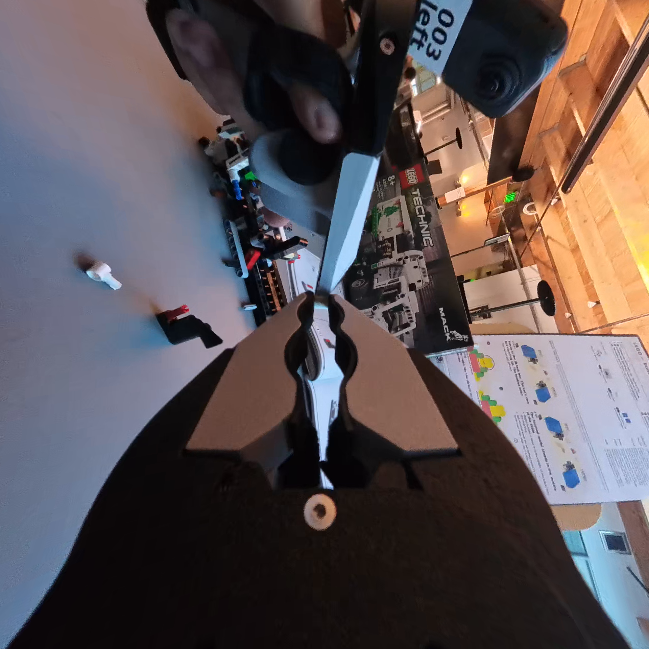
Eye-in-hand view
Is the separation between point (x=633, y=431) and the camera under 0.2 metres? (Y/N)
N
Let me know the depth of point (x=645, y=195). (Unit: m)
~3.440 metres
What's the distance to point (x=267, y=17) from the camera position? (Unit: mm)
~113 millimetres
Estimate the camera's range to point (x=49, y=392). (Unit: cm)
~12.4 centimetres
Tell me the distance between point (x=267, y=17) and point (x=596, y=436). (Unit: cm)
~68.8 centimetres
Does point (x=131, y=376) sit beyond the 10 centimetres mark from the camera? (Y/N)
Y
